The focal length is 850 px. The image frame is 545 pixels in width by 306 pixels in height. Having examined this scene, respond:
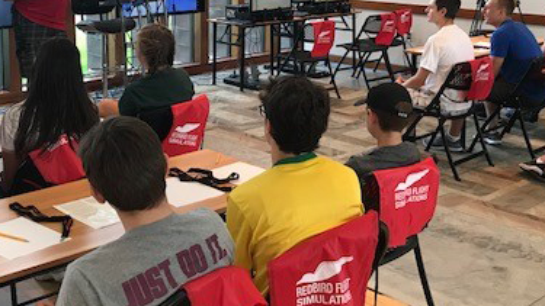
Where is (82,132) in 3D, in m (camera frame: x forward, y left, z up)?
(3.20, 0.72, 0.08)

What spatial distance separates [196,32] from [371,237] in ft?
26.3

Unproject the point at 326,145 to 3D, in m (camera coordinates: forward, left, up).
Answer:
(6.83, -0.43, 0.06)

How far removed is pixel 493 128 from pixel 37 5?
3.79 meters

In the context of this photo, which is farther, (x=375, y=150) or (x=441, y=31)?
(x=441, y=31)

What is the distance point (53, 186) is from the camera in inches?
125

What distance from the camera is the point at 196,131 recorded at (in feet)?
13.1

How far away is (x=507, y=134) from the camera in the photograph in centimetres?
723

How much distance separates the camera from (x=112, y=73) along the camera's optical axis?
919 centimetres

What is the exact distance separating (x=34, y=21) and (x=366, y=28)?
4026 mm

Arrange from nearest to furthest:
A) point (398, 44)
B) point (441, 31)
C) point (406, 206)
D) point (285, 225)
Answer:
point (285, 225)
point (406, 206)
point (441, 31)
point (398, 44)

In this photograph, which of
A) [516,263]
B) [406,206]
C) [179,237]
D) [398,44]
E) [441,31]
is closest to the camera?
[179,237]

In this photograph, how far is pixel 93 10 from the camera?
711 cm

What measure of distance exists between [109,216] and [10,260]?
1.42 feet

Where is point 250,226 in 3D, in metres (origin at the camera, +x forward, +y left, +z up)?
(2.38, 0.06, -0.21)

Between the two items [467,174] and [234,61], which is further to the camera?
[234,61]

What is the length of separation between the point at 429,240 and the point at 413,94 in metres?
1.54

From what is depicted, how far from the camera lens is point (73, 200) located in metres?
2.89

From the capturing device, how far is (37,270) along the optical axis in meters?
2.35

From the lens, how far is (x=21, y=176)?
325 centimetres

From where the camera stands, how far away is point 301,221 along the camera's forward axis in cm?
238

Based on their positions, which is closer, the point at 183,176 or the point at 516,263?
the point at 183,176

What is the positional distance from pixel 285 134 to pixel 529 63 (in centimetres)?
420
